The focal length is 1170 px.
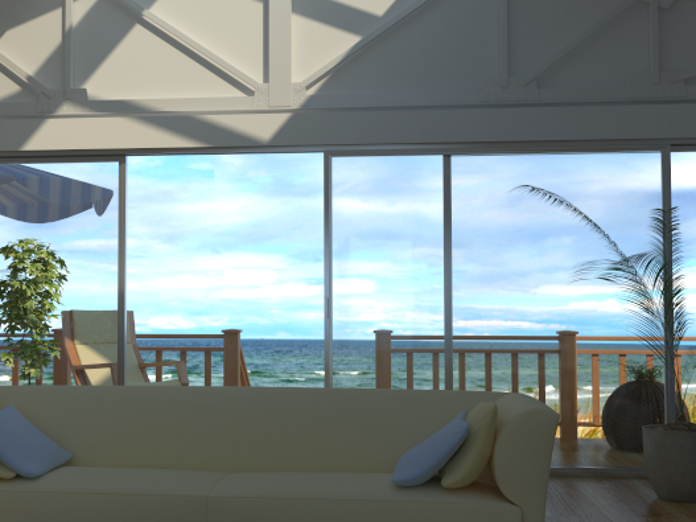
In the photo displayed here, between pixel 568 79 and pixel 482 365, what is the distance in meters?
1.81

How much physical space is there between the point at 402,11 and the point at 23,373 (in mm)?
3190

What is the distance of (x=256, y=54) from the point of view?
7383 millimetres

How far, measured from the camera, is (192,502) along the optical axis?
412 cm

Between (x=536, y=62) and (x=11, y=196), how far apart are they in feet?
11.2

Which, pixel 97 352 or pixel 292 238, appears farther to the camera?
pixel 292 238

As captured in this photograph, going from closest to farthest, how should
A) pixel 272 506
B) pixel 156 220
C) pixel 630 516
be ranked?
pixel 272 506
pixel 630 516
pixel 156 220

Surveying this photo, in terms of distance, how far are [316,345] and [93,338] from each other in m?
6.63

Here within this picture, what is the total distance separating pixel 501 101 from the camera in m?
7.25

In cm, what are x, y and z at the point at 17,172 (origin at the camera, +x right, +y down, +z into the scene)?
(-214, -58, 744)

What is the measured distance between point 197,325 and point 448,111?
718 centimetres

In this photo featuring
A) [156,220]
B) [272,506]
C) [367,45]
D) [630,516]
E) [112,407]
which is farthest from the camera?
[156,220]

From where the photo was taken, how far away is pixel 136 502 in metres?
4.13

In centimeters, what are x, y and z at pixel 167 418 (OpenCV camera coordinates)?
(-75, 65, 481)

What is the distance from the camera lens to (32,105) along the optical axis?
7.38m

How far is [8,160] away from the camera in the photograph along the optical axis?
744cm

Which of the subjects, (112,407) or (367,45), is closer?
(112,407)

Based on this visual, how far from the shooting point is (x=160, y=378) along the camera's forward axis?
933 centimetres

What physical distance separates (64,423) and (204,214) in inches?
359

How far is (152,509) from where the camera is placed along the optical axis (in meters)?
4.12

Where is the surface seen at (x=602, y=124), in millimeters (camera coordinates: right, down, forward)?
(1508, -812, 7169)

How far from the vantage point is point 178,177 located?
13.8 meters

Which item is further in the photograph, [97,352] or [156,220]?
[156,220]
